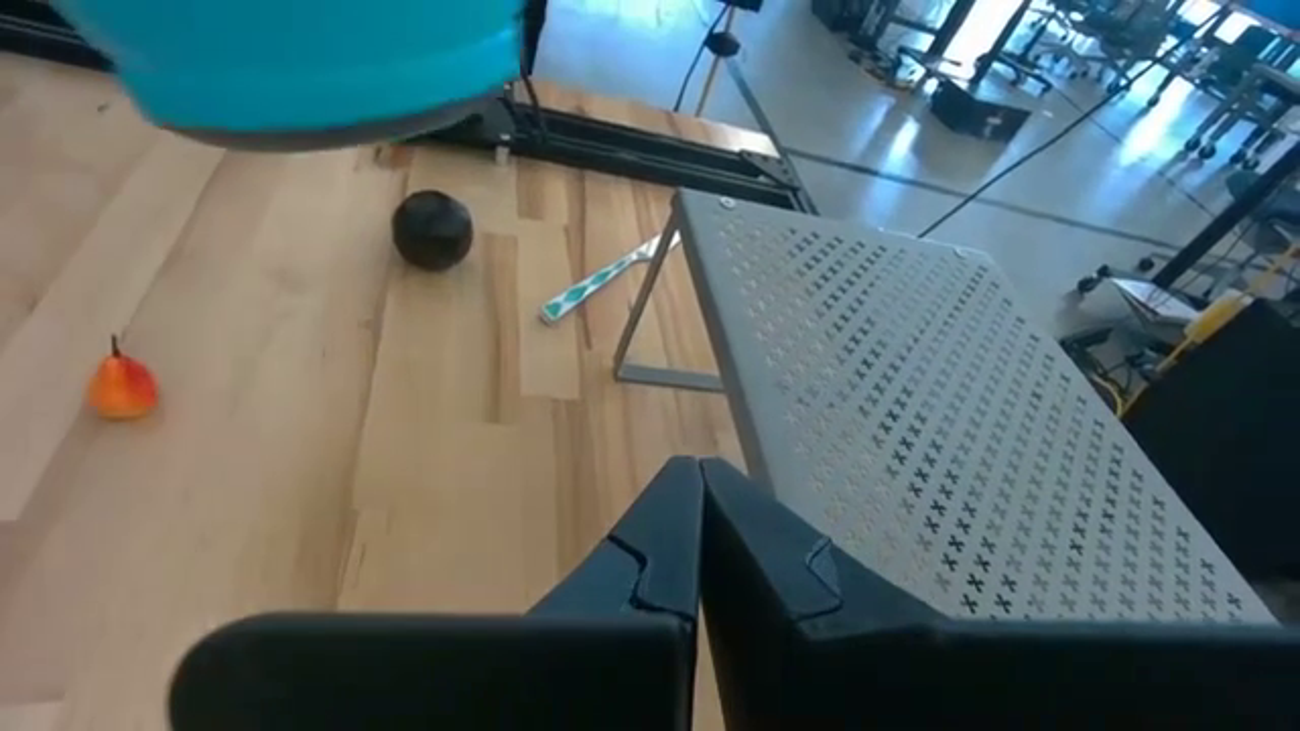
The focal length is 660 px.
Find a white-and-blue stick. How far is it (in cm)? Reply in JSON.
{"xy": [598, 279], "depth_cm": 53.8}
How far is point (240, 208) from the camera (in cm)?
47.5
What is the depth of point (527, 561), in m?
0.36
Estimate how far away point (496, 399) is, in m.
0.43
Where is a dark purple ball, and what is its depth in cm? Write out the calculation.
Position in the image: (431, 230)
Endpoints: (433, 189), (433, 271)
Size in the image = 271 - 189 = 82 px
Actual size ≈ 5.9 cm
Distance from the camera = focal length × actual size / size in the image = 660 × 5.9 / 82 = 47.5 cm
